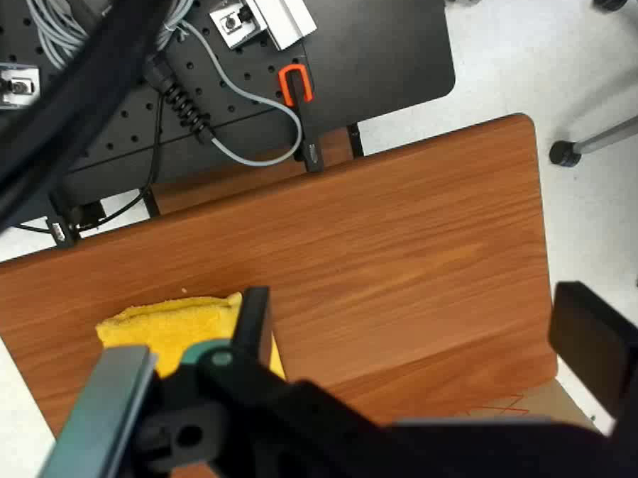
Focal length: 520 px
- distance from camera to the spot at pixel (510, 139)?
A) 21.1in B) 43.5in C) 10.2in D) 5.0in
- A) 21.1in
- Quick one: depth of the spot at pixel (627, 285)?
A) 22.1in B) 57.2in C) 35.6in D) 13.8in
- B) 57.2in
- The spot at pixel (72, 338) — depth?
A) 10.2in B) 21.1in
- B) 21.1in
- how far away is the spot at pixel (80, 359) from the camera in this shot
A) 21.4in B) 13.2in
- A) 21.4in
